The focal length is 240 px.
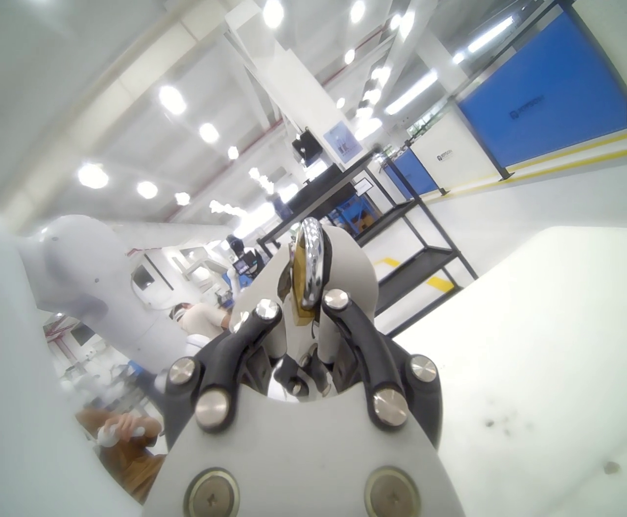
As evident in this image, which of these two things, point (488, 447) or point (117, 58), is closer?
point (488, 447)

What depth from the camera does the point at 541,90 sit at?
1.704m

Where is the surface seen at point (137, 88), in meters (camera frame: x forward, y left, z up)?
(2.417, 1.889, 1.747)

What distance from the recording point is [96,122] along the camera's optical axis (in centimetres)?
247.8

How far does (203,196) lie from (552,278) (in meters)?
6.076

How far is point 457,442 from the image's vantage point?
0.983 ft

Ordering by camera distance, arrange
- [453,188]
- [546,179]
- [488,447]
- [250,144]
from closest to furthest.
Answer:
[488,447], [546,179], [453,188], [250,144]

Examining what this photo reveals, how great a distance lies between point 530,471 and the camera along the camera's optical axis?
21.9 centimetres

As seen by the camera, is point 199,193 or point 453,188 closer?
point 453,188

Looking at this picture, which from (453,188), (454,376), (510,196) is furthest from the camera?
(453,188)

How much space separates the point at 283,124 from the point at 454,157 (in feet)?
11.850

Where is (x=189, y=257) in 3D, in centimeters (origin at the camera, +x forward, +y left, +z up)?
(588.2, 306.4, -21.7)

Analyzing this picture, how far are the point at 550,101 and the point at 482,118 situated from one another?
2.250 ft

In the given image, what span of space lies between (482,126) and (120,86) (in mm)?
3928

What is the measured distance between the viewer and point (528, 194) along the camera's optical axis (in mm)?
1952

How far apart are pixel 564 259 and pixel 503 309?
0.149m

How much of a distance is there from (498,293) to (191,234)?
6.390m

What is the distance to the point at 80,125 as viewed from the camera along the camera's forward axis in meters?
2.465

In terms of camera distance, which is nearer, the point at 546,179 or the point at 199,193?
the point at 546,179

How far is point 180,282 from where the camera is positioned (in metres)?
5.587

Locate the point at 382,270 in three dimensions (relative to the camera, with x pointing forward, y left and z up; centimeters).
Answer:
(269.9, -81.1, -23.9)

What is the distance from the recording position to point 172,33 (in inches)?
91.13

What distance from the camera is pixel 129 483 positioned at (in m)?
0.768
